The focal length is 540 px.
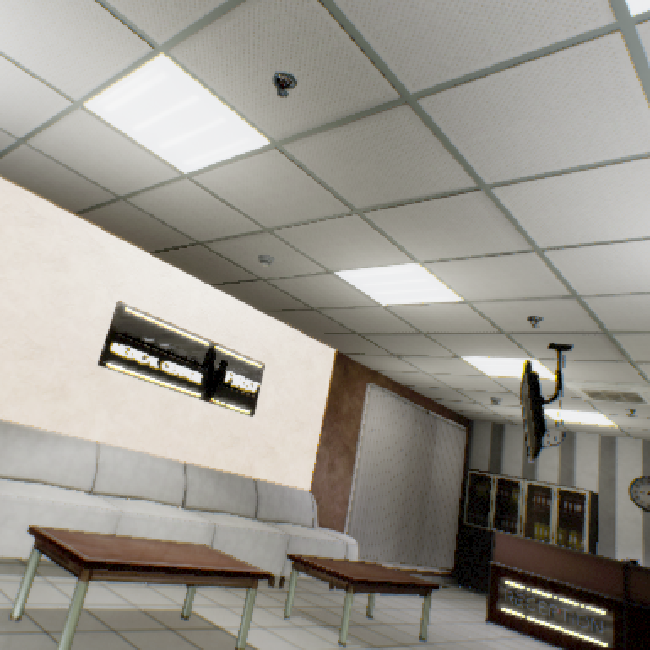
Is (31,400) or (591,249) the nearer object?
(591,249)

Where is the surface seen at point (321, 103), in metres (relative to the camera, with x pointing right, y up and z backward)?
(-0.03, 1.31, -3.11)

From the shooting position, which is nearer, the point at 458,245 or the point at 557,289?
the point at 458,245

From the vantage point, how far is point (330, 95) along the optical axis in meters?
3.03

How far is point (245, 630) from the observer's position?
13.3 feet

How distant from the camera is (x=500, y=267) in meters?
4.88

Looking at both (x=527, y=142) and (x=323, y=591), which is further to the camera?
(x=323, y=591)

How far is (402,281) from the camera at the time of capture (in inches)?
219

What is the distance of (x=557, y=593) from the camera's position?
25.8 feet

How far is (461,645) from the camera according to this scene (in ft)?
20.7

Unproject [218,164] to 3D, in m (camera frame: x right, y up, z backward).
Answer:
(-0.82, 1.24, -3.97)

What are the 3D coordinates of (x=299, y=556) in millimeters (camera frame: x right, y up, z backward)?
(-289, -2229, -5518)

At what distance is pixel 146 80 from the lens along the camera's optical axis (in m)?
3.10

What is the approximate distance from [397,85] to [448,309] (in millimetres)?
3554

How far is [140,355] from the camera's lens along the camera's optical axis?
6.00 meters

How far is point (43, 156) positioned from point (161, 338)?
2.62m

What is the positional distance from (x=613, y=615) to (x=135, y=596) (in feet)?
19.4

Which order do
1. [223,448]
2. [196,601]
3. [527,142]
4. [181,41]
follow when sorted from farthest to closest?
1. [223,448]
2. [196,601]
3. [527,142]
4. [181,41]

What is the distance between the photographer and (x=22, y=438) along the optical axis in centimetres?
484

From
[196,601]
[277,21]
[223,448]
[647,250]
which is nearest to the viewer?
[277,21]

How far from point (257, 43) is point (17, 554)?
4200mm

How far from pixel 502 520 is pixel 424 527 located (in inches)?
67.3

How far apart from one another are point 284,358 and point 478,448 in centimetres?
629
